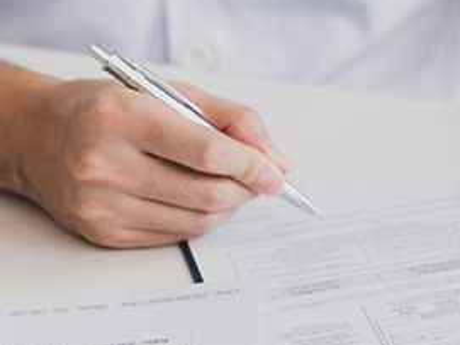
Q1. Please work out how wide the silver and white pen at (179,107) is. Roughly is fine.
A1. 1 cm

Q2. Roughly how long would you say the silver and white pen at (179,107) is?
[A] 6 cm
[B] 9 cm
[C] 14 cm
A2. C

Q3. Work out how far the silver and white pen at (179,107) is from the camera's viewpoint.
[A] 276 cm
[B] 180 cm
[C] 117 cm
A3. C

